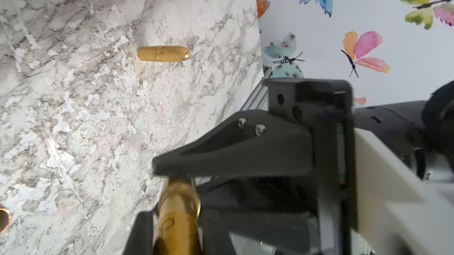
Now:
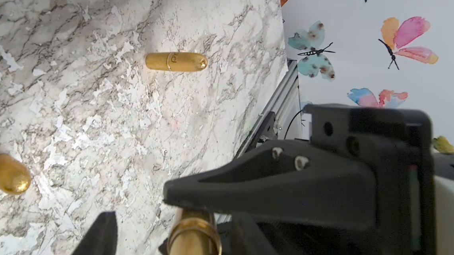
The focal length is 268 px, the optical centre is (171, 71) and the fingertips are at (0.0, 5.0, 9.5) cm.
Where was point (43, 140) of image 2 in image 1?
[53, 109]
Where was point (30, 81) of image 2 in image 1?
[46, 59]
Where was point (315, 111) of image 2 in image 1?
[271, 85]
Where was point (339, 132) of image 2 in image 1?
[288, 102]
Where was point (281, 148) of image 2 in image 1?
[245, 118]
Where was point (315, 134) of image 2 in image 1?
[271, 104]
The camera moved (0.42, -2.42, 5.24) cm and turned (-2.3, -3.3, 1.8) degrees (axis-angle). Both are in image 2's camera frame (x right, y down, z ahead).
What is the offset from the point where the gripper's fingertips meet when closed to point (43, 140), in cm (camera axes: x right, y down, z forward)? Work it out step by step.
In image 1: (53, 109)
Lens distortion: small
With the camera's turn undone = (53, 109) rotated by (2.3, 3.3, -1.8) degrees = (73, 101)
Disparity in y = 101 - 140 = -39 px
Pixels from centre = 101 - 71 = 30 px
Depth = (focal length · move down - pixels from centre · move ahead) / disparity = (268 · (-2.42) - 30 · 5.24) / (-39) = (-648.56 - 157.2) / (-39) = -805.76 / (-39) = 20.7 cm
Right of the camera ≈ -9.9 cm
Down from the camera ≈ 5.0 cm
From the fingertips = (right, down, depth) - fingertips = (-9.9, 5.0, 20.7) - (0.0, 5.0, 9.5) = (-9.9, 0.0, 11.2) cm
Between the fingers? no
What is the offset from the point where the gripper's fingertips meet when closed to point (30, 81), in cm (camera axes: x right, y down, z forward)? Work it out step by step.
In image 1: (46, 59)
Lens distortion: small
With the camera's turn undone = (46, 59) rotated by (2.3, 3.3, -1.8) degrees = (64, 52)
Disparity in x = 64 - 30 = 34 px
Pixels from centre = 64 - 171 = -107 px
Depth = (focal length · move right - pixels from centre · move ahead) / disparity = (268 · 0.42 - (-107) · 5.24) / 34 = (112.56 - (-560.68)) / 34 = 673.24 / 34 = 19.8 cm
Right of the camera = (x - centre x) · depth / focal length = (30 - 171) · 19.8 / 268 = -10.4 cm
Down from the camera = (y - centre y) · depth / focal length = (81 - 71) · 19.8 / 268 = 0.7 cm
From the fingertips = (right, down, depth) - fingertips = (-10.4, 0.7, 19.8) - (0.0, 5.0, 9.5) = (-10.4, -4.3, 10.3) cm
Between the fingers? no
